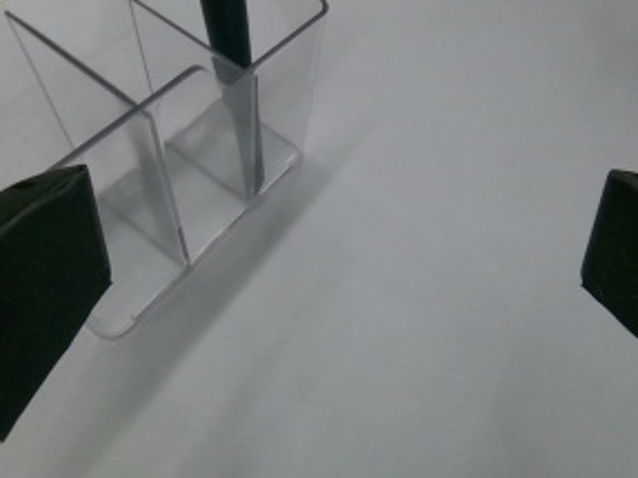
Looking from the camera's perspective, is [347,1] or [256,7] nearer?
[256,7]

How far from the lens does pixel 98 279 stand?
0.276ft

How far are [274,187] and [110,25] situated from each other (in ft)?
0.32

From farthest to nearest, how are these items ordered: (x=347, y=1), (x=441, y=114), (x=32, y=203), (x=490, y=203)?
(x=347, y=1), (x=441, y=114), (x=490, y=203), (x=32, y=203)

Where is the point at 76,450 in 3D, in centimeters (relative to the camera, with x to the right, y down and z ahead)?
(-8.6, 7.5, 17.0)

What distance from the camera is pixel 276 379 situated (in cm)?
19.0

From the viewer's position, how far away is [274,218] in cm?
22.6

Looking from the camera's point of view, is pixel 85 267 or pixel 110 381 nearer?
pixel 85 267

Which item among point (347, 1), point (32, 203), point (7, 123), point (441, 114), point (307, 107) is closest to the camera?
point (32, 203)

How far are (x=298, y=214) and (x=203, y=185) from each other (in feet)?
0.21

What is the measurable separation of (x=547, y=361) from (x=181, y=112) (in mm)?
178

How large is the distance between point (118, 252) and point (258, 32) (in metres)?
0.11

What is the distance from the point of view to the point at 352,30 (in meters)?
0.30

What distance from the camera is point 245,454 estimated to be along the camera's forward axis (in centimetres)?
17.6

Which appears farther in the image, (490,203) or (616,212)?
(490,203)

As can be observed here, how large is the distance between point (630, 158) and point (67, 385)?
0.30 meters

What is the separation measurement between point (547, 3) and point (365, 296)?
0.27 meters

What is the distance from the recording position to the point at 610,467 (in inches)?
7.44

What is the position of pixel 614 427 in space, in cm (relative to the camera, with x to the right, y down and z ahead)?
(12.0, 7.7, 19.7)

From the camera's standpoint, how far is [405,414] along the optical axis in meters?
0.19

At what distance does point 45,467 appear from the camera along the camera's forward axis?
0.546 feet

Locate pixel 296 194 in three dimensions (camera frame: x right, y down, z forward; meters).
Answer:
(-0.011, -0.022, 0.234)

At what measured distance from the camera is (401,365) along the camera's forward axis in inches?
7.83
